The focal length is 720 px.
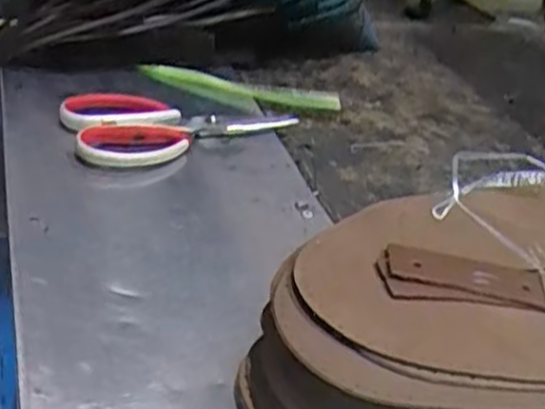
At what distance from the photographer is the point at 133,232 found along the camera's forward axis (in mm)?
504

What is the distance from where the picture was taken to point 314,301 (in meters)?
0.365

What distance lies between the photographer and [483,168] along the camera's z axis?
511 mm

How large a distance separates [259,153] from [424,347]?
305 mm

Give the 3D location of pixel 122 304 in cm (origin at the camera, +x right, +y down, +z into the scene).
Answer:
(-9.3, 6.2, 44.3)

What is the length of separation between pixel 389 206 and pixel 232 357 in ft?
0.433

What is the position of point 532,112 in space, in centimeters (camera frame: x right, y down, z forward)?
(29.0, -10.3, 82.2)

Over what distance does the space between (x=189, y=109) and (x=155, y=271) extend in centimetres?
17.8

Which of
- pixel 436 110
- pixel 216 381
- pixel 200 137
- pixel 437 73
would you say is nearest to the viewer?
pixel 216 381

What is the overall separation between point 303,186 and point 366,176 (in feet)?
0.241

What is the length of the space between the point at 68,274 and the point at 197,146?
0.186 metres

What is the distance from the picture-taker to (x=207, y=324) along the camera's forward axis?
1.458 feet

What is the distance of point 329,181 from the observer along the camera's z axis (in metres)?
0.619

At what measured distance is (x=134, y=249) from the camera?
490mm

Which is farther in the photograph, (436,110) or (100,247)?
(436,110)

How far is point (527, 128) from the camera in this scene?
0.784m

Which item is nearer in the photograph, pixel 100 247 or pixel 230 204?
pixel 100 247

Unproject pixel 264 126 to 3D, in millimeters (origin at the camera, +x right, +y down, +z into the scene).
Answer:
(-7, -71, 660)

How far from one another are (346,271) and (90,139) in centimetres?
26.0

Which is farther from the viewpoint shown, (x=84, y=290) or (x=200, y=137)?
(x=200, y=137)

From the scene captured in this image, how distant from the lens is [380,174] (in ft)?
2.129

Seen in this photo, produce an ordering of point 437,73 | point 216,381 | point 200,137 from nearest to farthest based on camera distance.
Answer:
point 216,381 → point 200,137 → point 437,73

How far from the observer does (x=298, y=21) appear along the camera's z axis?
71.2 cm
